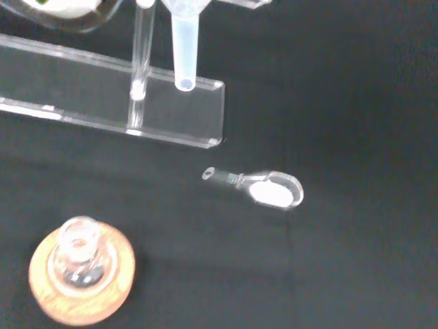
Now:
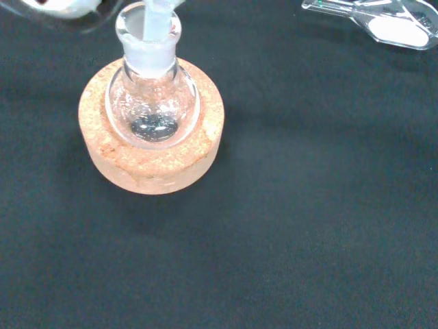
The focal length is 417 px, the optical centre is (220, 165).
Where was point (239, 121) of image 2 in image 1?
[149, 264]
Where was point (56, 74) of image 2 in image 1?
[16, 227]
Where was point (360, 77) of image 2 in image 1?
[240, 228]
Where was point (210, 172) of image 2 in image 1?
[123, 306]
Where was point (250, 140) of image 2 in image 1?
[155, 280]
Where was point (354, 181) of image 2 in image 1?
[225, 312]
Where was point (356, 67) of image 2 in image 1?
[238, 220]
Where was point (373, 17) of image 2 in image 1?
[253, 182]
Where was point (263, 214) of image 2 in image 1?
out of view
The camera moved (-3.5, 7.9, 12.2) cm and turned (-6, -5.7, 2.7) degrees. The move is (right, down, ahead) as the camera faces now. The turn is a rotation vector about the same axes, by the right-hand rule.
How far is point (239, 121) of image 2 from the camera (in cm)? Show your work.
Match in image 1: (149, 264)
Lens distortion: small
Corrected for the turn = (149, 264) rotated by (6, 5.7, -2.7) degrees = (196, 220)
Shift in y = 220 - 121 = 99 px
Pixels from centre = 220 - 165 = 55 px
Depth = (focal length × move down - pixels from centre × move ahead) / shift = (417 × 7.9 - 55 × 12.2) / 99 = (3294.3 - 671) / 99 = 2623.3 / 99 = 26.5 cm
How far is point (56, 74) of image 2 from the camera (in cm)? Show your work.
Match in image 1: (16, 227)
Lens distortion: small
Corrected for the turn = (16, 227) rotated by (6, 5.7, -2.7) degrees = (69, 189)
Shift in y = 189 - 74 = 115 px
Pixels from centre = 189 - 165 = 24 px
Depth = (focal length × move down - pixels from centre × move ahead) / shift = (417 × 7.9 - 24 × 12.2) / 115 = (3294.3 - 292.8) / 115 = 3001.5 / 115 = 26.1 cm
